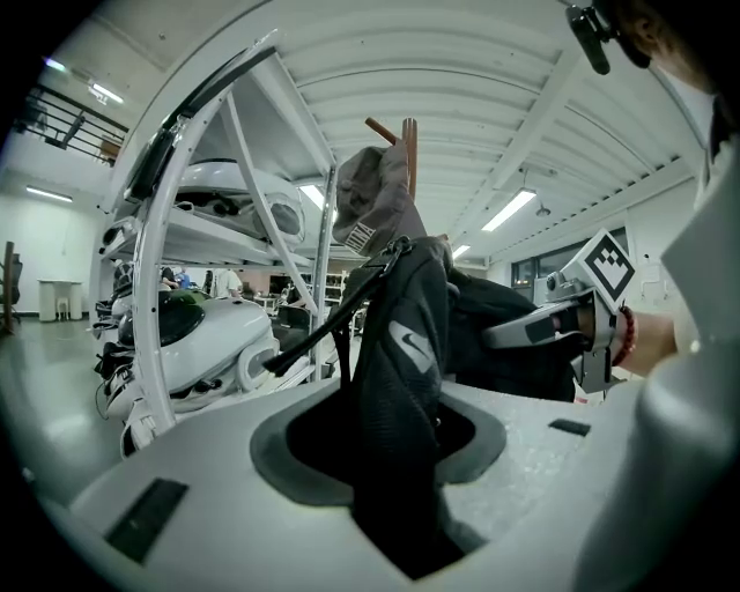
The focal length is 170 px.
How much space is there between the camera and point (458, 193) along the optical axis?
7.314 ft

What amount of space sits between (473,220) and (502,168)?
1393 mm

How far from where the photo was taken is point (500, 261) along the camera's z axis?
400.3cm

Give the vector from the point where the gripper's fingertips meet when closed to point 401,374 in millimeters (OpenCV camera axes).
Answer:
(5, -15, -34)

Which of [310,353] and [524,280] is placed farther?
[524,280]

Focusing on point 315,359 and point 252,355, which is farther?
point 315,359

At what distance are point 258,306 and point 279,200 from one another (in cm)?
33.6

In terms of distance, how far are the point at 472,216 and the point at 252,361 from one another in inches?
128.68

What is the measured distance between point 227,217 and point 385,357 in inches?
17.91

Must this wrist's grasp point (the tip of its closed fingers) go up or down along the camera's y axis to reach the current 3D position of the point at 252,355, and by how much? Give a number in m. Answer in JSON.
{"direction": "down", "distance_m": 0.124}

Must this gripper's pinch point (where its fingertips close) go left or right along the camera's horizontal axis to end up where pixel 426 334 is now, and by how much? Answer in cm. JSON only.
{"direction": "right", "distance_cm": 1.8}

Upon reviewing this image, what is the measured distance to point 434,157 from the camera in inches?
64.00

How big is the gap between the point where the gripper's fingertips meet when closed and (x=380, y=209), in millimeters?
190

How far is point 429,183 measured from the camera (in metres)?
2.11

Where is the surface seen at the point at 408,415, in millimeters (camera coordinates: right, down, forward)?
(16, 56, 68)

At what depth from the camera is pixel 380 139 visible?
1.46 metres

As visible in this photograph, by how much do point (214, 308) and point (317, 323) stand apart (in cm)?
37.9

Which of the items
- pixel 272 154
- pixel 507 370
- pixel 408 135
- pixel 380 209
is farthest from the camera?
pixel 272 154

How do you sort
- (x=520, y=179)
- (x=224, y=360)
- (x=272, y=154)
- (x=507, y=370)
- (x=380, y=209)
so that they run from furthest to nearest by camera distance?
(x=520, y=179)
(x=272, y=154)
(x=224, y=360)
(x=380, y=209)
(x=507, y=370)

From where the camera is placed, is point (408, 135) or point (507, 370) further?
point (408, 135)

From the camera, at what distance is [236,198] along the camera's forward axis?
32.2cm

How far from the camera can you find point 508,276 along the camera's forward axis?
3818 mm

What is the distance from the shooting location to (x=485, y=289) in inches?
7.15

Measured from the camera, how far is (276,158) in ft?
1.87

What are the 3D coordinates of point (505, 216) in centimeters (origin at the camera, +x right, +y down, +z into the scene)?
(183.6, -103.6, 197.0)

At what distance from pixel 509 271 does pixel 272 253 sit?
5096mm

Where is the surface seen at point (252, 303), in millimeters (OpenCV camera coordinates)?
(-390, 39, 503)
